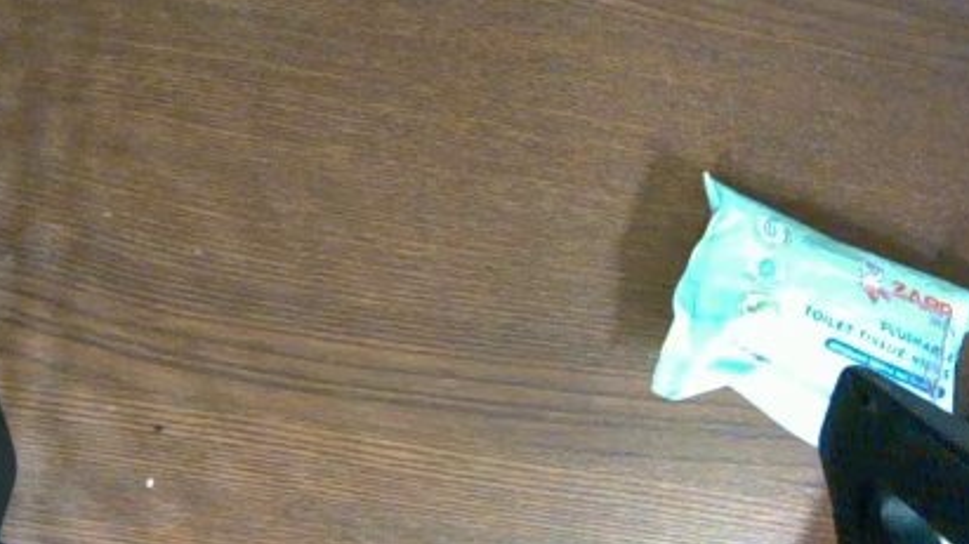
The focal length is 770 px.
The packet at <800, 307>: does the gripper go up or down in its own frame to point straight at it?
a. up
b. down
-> b. down
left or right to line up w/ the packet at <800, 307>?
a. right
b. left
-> a. right
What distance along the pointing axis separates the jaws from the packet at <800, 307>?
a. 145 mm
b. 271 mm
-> a. 145 mm
